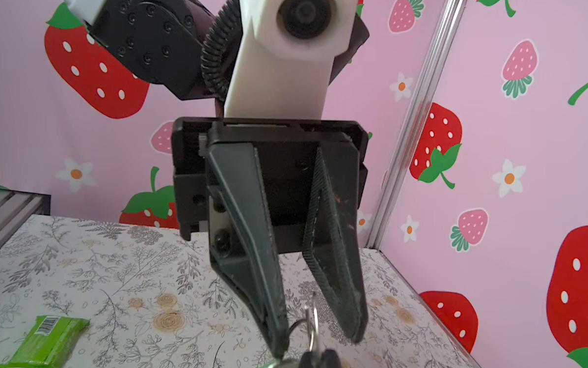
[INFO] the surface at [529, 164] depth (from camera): 53.0 centimetres
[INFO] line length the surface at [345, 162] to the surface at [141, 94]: 60.3 centimetres
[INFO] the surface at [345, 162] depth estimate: 15.5 centimetres
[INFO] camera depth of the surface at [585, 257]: 43.2 centimetres
